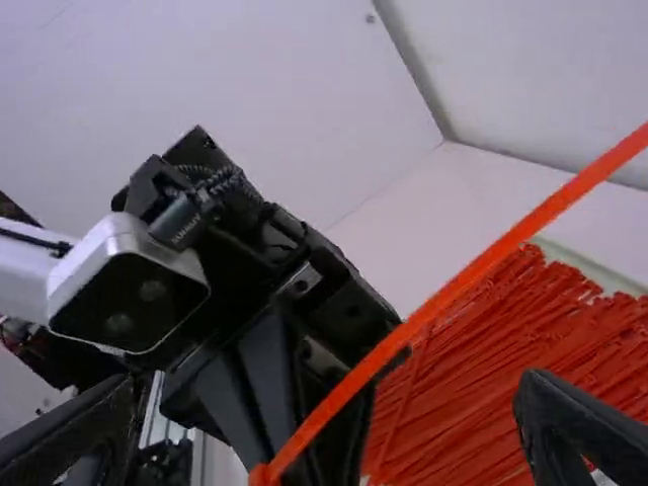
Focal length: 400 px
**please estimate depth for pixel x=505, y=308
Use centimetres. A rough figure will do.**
46 cm

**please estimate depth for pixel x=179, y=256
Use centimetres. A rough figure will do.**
14 cm

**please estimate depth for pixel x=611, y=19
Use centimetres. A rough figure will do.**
41 cm

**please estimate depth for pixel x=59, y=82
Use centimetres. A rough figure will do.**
69 cm

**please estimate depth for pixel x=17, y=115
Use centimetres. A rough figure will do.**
70 cm

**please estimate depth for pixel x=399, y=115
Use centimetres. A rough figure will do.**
86 cm

